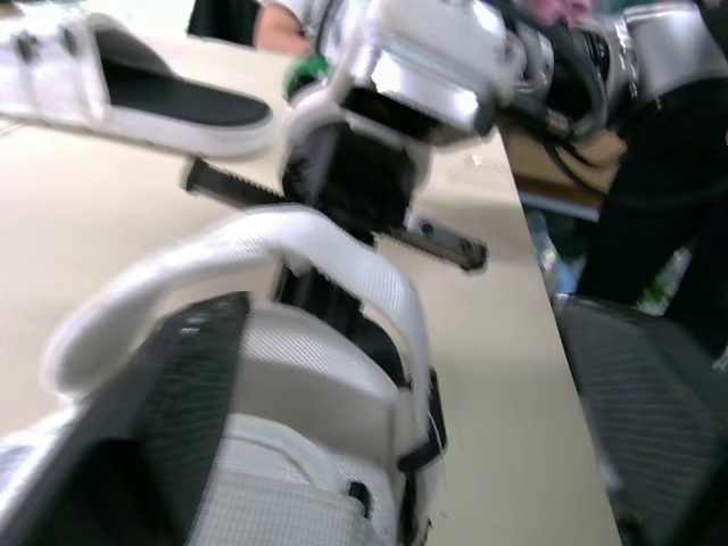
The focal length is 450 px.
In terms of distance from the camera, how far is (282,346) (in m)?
0.120

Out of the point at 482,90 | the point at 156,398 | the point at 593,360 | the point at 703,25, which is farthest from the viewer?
the point at 703,25

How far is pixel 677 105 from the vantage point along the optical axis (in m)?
0.264

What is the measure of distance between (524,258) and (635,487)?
0.731ft

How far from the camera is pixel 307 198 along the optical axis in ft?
0.534

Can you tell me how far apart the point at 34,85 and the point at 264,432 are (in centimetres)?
34.6

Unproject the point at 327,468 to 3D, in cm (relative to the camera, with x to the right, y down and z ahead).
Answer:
(-0.9, 4.5, 10.2)

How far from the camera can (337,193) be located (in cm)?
15.1

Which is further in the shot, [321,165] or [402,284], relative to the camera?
[321,165]

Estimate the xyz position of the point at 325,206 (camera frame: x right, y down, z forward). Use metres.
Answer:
(-0.013, -0.023, 0.151)

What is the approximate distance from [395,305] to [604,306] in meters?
0.045

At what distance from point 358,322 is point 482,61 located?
0.299 ft

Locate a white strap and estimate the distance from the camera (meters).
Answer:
(341, 256), 0.108 meters

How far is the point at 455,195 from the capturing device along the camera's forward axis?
344 millimetres

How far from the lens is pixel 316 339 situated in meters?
0.126

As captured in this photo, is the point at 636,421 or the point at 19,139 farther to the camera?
the point at 19,139

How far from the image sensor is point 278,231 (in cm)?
10.7

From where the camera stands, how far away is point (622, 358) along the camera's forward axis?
3.08 inches
